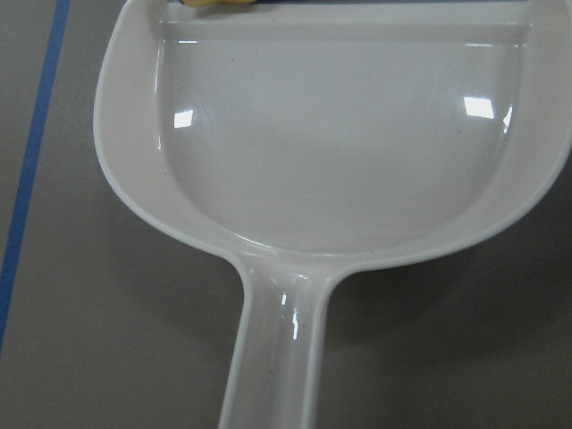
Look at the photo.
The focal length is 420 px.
What depth would a depth sensor at the camera report for point (116, 409)? In metres, please. Answer: 0.218 m
Determine whether point (159, 143) is located at a distance greater than 0.6 m from the camera. Answer: no
Would you say point (4, 51) lies more than 0.2 m from where the camera is? Answer: yes
